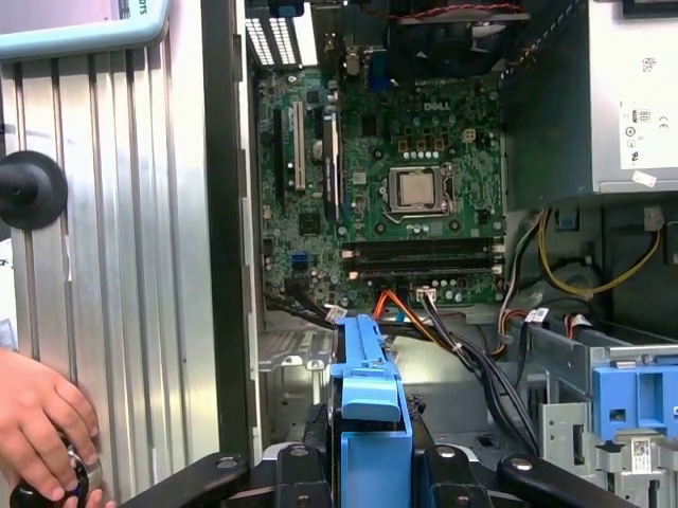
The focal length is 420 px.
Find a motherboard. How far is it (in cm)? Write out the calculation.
Position in the image: (382, 195)
Opposite edges: (261, 190), (501, 184)
Size in the image = sqrt((501 - 261)^2 + (190 - 184)^2) = 240 px
Real size ≈ 24.1 cm
Depth = focal length * real size / size in the image = 420 * 24.1 / 240 = 42.2 cm
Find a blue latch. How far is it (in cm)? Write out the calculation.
Position in the image: (637, 397)
Opposite edges: (634, 367), (636, 427)
Size in the image = sqrt((636 - 634)^2 + (427 - 367)^2) = 60 px
Real size ≈ 4.0 cm
Depth = focal length * real size / size in the image = 420 * 4.0 / 60 = 28.0 cm
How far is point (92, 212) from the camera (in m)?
0.441
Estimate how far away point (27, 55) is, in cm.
41.4
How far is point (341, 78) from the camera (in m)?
0.419
